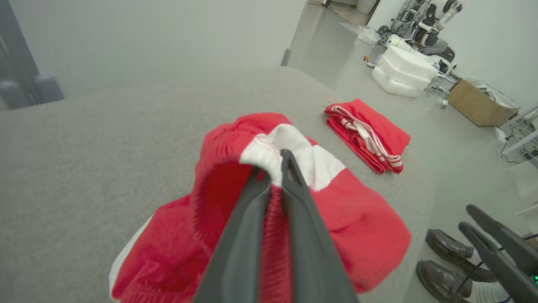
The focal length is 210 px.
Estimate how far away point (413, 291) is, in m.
0.60
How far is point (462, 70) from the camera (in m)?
2.66
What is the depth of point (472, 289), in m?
0.57
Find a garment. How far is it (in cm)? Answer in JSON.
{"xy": [374, 138], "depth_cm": 37.5}
